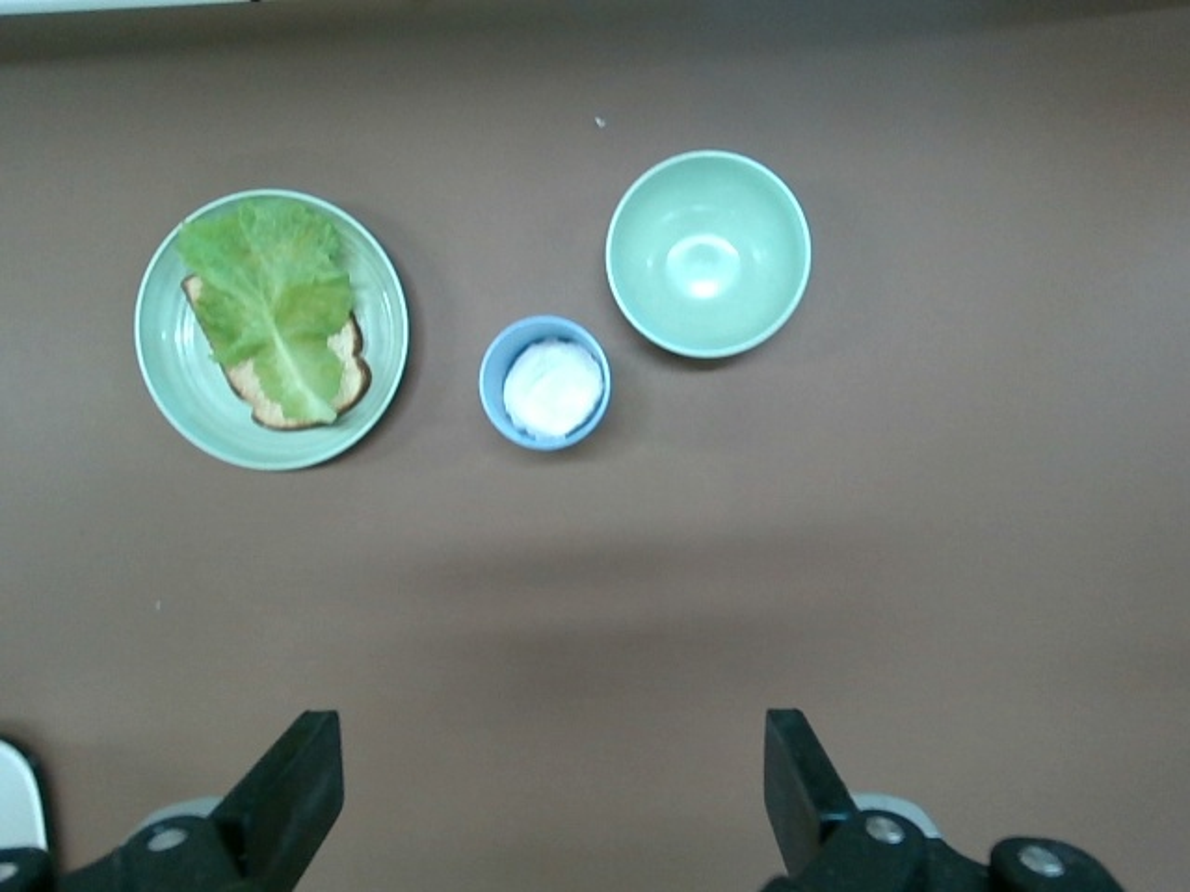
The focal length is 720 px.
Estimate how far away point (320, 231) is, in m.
0.507
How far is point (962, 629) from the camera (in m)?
0.535
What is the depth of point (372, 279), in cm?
52.7
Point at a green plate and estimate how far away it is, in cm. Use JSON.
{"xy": [188, 385], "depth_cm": 52.7}
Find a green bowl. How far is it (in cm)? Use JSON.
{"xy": [709, 233], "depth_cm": 51.0}
